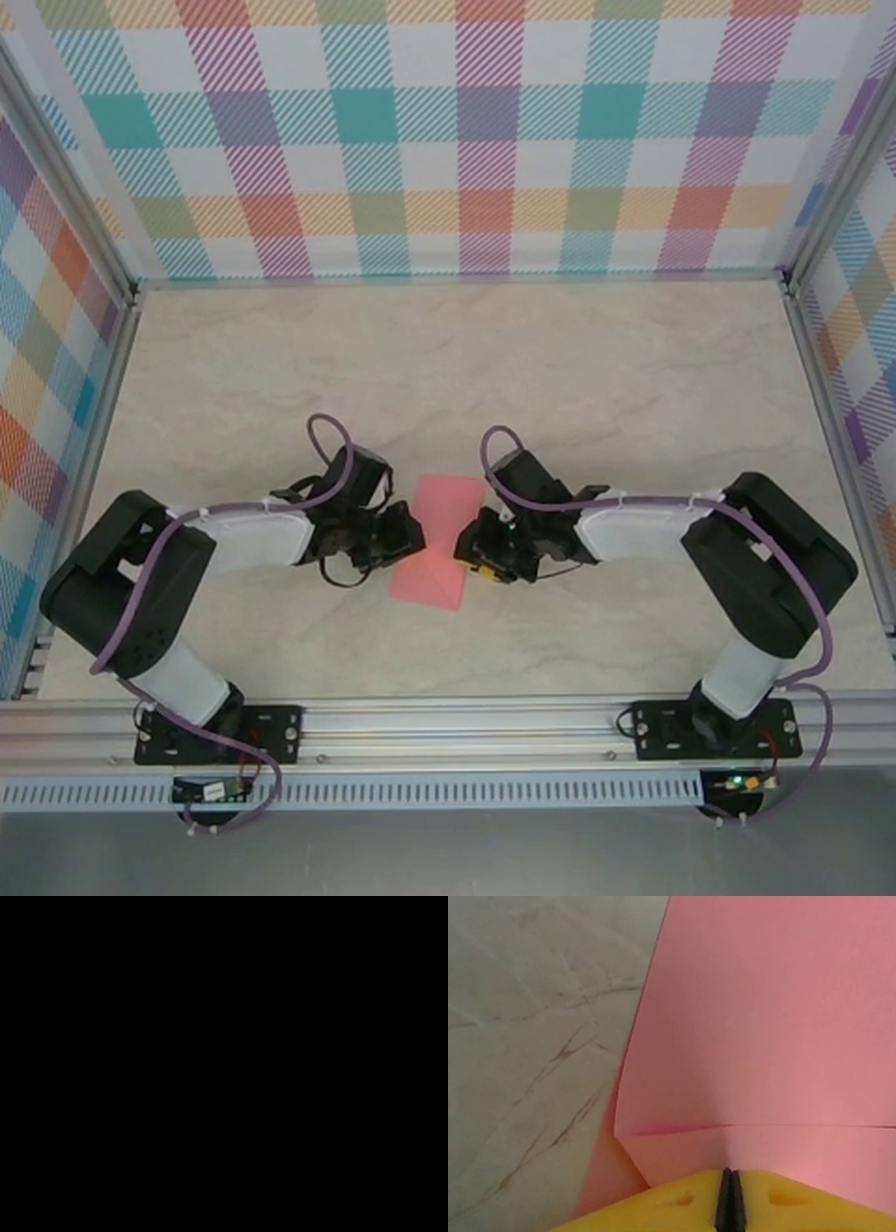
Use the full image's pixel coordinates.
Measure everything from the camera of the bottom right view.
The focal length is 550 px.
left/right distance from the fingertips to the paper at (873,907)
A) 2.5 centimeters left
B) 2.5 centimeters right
B
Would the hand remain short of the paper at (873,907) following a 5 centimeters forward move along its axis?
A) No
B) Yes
A
